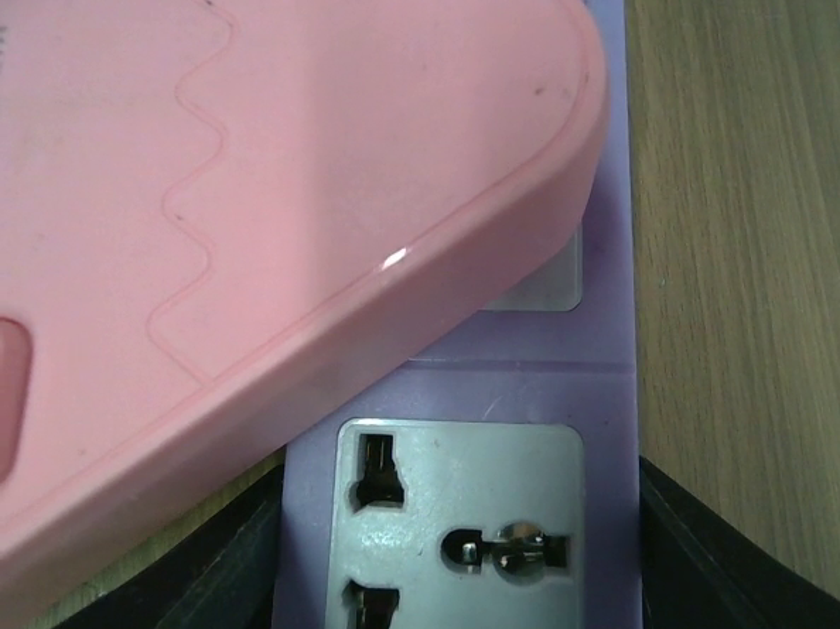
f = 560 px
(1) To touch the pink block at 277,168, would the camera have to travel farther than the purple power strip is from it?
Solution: no
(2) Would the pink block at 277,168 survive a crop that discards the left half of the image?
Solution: no
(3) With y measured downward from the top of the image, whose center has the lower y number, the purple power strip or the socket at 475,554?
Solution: the purple power strip
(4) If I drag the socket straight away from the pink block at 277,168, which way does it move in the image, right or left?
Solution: right
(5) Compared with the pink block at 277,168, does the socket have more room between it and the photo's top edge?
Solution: yes
